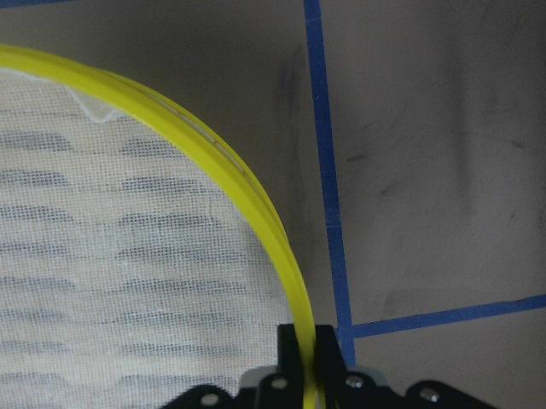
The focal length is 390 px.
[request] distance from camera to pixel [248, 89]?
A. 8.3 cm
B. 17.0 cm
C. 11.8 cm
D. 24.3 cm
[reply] D. 24.3 cm
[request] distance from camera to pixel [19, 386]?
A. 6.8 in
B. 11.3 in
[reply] A. 6.8 in
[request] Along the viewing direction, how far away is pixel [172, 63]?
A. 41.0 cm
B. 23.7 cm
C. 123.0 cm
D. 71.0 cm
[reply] B. 23.7 cm
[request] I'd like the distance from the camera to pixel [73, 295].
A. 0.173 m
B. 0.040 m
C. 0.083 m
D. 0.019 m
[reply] A. 0.173 m
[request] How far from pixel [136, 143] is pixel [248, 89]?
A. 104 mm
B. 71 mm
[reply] A. 104 mm
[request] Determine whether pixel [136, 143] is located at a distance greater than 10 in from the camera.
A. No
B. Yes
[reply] A. No
